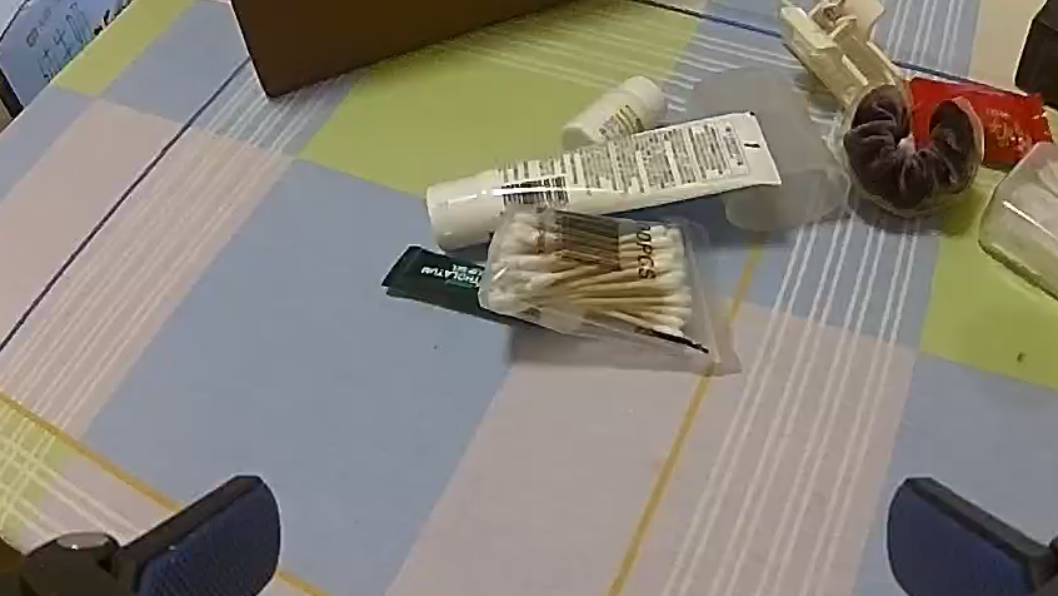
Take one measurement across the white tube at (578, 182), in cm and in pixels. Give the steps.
Physical span: about 14.0 cm
Edges: (428, 212), (765, 146)
Span in pixels = sqrt((765 - 428)^2 + (212 - 146)^2) = 343 px
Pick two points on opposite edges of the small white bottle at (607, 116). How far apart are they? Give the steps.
Physical span: about 5.0 cm
Edges: (562, 136), (662, 93)
Span in pixels = sqrt((662 - 562)^2 + (136 - 93)^2) = 109 px
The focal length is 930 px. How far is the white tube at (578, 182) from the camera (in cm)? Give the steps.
Depth = focal length * physical span / span in pixels = 930 * 14.0 / 343 = 38.0 cm
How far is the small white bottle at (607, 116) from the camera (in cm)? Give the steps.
Depth = focal length * physical span / span in pixels = 930 * 5.0 / 109 = 42.7 cm
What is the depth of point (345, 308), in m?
0.373
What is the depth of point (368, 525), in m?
0.312
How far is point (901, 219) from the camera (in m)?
0.394
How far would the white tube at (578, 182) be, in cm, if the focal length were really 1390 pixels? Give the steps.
Depth = focal length * physical span / span in pixels = 1390 * 14.0 / 343 = 56.7 cm
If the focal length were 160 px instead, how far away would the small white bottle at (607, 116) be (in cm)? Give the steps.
Depth = focal length * physical span / span in pixels = 160 * 5.0 / 109 = 7.3 cm
